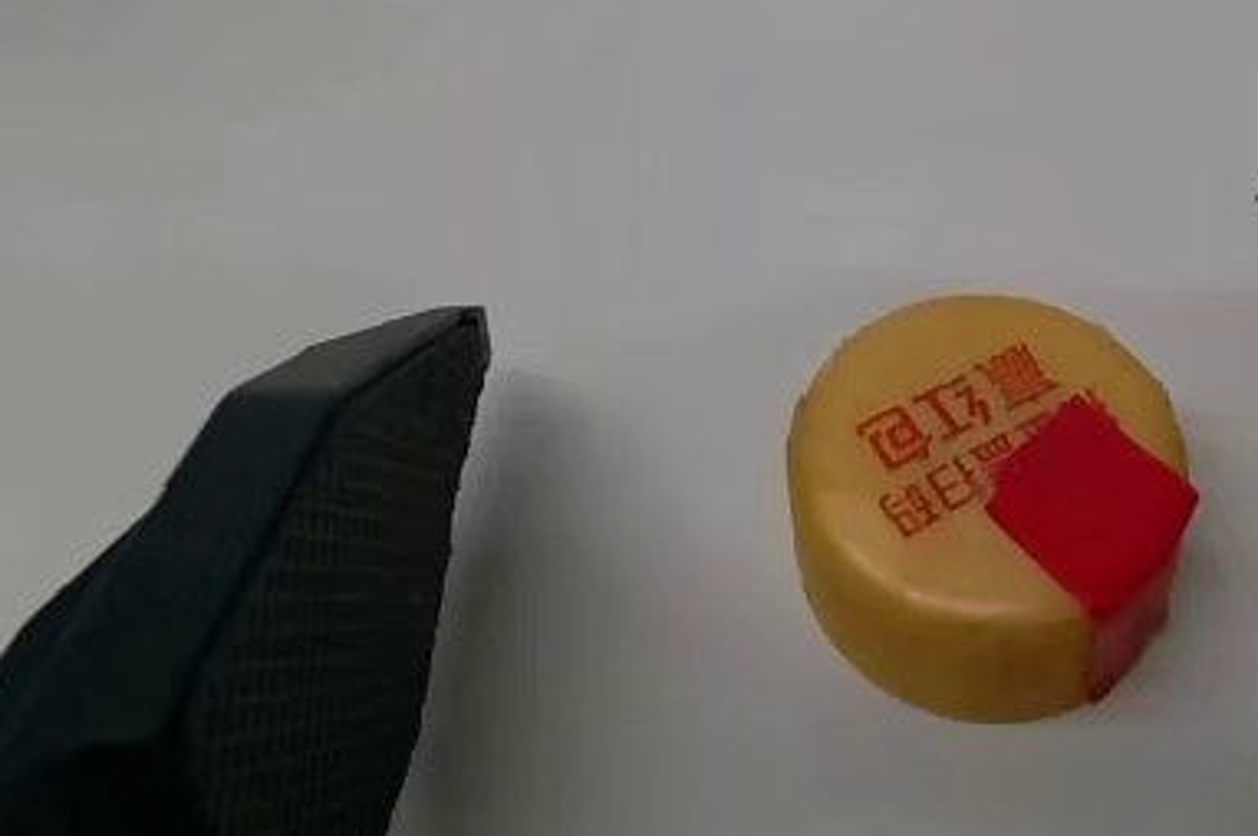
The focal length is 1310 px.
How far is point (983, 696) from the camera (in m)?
0.09
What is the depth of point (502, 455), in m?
0.11
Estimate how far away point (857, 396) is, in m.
0.10
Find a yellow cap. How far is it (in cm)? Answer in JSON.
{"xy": [930, 600], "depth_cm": 8.7}
